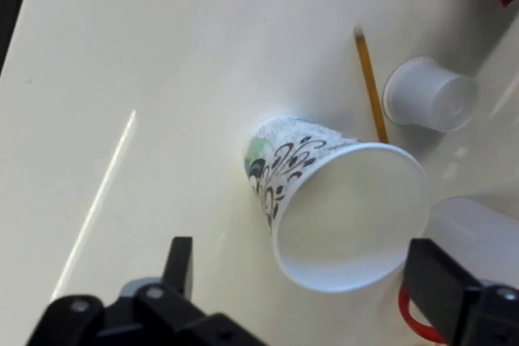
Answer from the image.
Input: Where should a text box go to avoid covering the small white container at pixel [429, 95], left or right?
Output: left
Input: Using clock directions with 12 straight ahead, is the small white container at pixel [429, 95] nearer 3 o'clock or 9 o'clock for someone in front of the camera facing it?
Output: 9 o'clock
